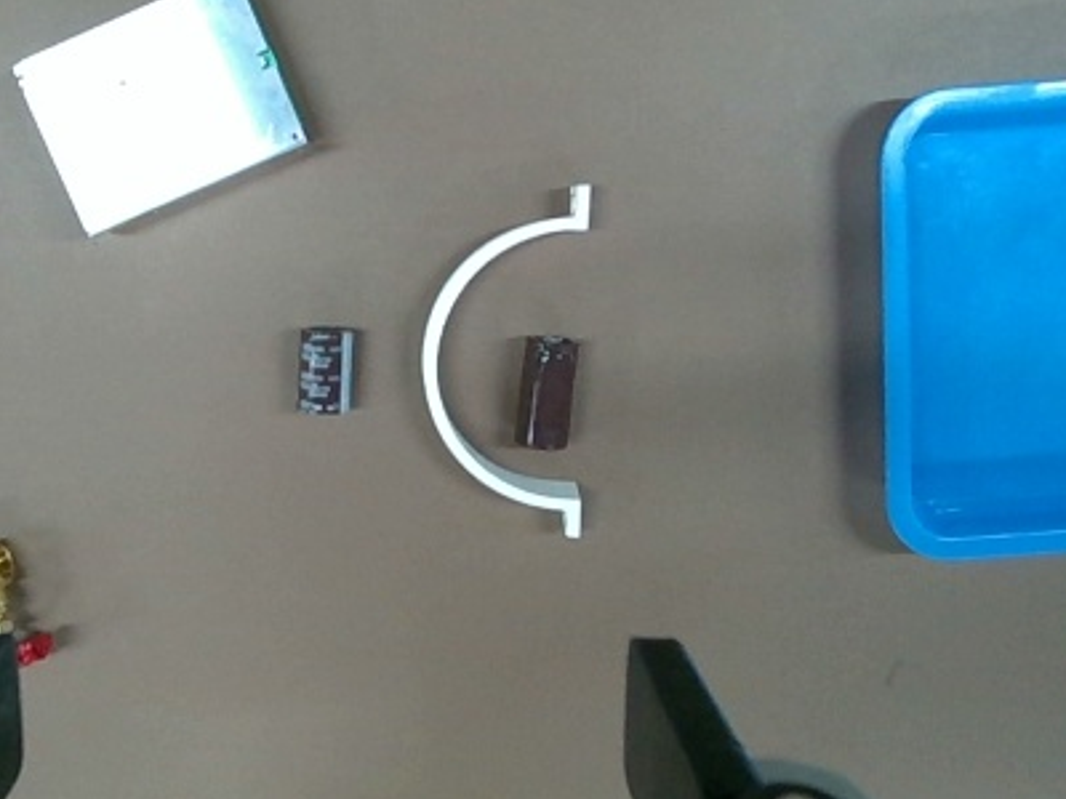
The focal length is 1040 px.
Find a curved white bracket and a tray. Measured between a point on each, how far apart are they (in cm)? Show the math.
Curved white bracket: pixel (547, 494), depth ≈ 58.7 cm
Tray: pixel (1056, 214), depth ≈ 58.4 cm
Offset in the image plane ≈ 33.1 cm
Depth offset = 58.7 − 58.4 = 0.3 cm
Straight-line distance = √(offset in the image plane² + depth offset²) = √(33.1² + 0.3²) = 33.1 cm
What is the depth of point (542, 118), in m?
0.584
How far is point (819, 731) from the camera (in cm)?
62.5
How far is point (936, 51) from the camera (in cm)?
57.7
